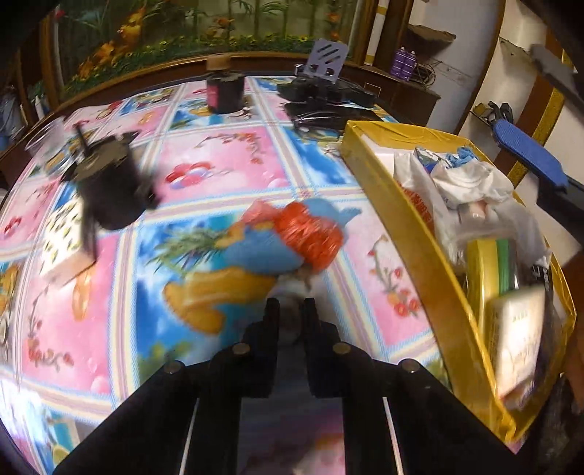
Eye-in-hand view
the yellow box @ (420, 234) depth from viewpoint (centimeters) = 13
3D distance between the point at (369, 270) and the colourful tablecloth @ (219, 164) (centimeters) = 17
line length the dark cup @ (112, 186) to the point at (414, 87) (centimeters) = 154
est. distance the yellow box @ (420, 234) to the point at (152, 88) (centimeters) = 62
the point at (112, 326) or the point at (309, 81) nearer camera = point at (112, 326)
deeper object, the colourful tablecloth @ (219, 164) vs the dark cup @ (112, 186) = colourful tablecloth
